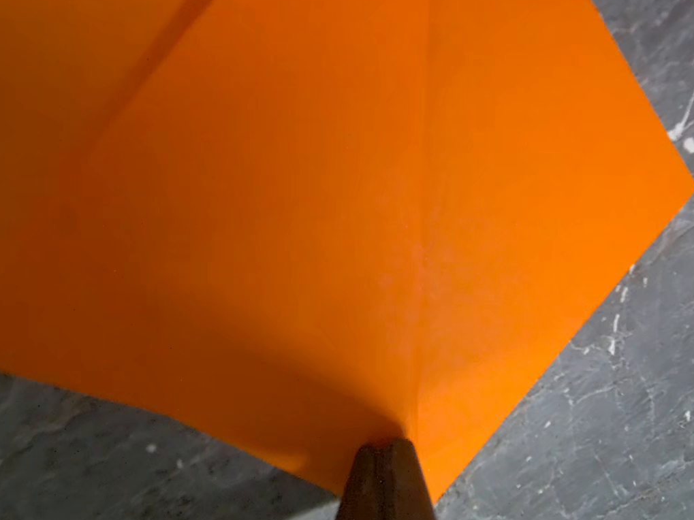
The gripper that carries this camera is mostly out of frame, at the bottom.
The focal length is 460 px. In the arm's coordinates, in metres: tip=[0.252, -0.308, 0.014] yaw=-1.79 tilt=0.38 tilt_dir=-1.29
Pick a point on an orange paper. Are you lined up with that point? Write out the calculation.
Orange paper: at (279, 173)
Going straight down, the gripper lands at: (375, 465)
Gap right in the image ≈ -0.017 m
Gap up in the image ≈ 0.061 m
Image right, in the arm's axes = (cos(yaw), sin(yaw)) = (cos(-1.79), sin(-1.79)) = (-0.217, -0.976)
Image up, in the arm's axes = (-sin(yaw), cos(yaw)) = (0.976, -0.217)
Move = gap right × image right + gap up × image up = -0.017 × (-0.217, -0.976) + 0.061 × (0.976, -0.217) = (0.063, 0.003) m
Target = tip + move = (0.252, -0.308) + (0.063, 0.003) = (0.315, -0.305) m
Length of the move = √(0.063² + 0.003²) = 0.063 m
Lined up (within 0.02 m)? 0.063 ≥ 0.02, so no
